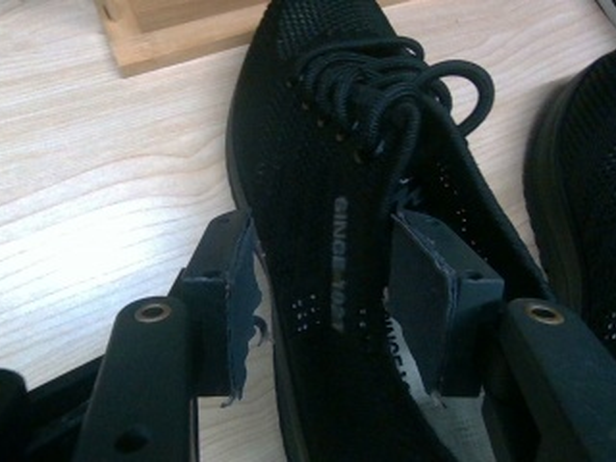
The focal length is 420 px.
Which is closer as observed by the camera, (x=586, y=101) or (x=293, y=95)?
(x=293, y=95)

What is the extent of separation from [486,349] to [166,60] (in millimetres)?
241

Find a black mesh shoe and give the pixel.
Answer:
[359,193]

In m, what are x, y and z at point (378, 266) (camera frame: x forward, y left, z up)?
(0.112, -0.018, -0.009)

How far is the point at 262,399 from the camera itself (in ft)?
0.602

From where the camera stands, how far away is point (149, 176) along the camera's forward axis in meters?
0.220

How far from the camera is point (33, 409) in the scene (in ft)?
0.198

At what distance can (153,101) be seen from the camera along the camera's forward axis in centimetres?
23.9

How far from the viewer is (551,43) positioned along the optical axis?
0.985 feet

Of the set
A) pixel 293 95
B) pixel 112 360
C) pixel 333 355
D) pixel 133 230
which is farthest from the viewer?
pixel 133 230

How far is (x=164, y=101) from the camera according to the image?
0.241 meters

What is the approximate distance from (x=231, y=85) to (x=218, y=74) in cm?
1.2

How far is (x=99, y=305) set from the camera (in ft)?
0.623

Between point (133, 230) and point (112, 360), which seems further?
point (133, 230)

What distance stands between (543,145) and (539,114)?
0.042 m

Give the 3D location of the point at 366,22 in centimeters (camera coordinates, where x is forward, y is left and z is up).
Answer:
(19.2, -2.7, 9.6)

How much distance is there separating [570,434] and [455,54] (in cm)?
28.1

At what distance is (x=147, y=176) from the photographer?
22.0 centimetres
